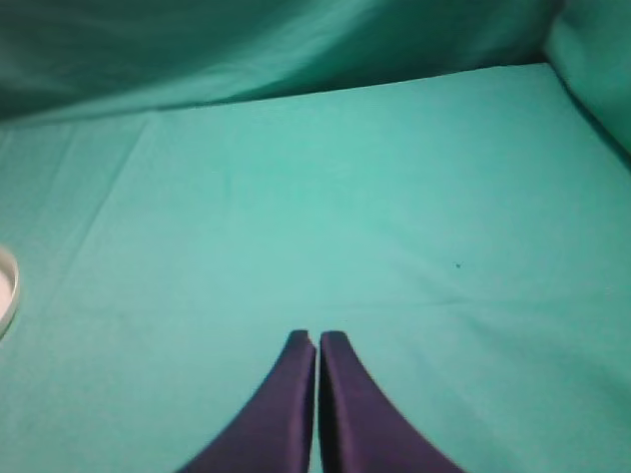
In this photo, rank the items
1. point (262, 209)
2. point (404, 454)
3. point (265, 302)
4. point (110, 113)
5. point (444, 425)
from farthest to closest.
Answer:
point (110, 113) → point (262, 209) → point (265, 302) → point (444, 425) → point (404, 454)

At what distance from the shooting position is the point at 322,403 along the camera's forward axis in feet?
0.334

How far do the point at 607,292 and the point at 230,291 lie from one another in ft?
0.972

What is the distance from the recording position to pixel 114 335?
0.415m

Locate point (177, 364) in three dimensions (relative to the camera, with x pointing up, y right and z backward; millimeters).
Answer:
(-99, -107, -385)

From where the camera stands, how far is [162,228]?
50.6cm

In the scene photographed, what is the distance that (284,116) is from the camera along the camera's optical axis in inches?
24.24

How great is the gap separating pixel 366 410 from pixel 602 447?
286 mm

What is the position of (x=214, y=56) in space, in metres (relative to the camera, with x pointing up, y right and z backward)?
(0.240, -0.135, -0.648)

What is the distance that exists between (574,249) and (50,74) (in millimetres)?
687

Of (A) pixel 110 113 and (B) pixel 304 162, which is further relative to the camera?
(A) pixel 110 113

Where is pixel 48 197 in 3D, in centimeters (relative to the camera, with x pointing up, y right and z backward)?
(4.7, -31.6, -58.5)

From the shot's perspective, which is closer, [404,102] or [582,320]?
[582,320]

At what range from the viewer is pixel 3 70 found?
683 mm

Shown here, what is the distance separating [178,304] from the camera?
1.405 ft

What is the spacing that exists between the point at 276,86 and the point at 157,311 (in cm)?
36.5

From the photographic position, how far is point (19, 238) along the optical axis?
0.535m

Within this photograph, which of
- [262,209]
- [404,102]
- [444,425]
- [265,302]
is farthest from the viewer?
[404,102]

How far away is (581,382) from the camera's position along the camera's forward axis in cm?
32.4

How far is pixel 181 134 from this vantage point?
2.073ft

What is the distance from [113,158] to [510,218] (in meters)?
0.475

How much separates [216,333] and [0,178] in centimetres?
43.6

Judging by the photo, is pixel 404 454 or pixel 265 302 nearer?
pixel 404 454
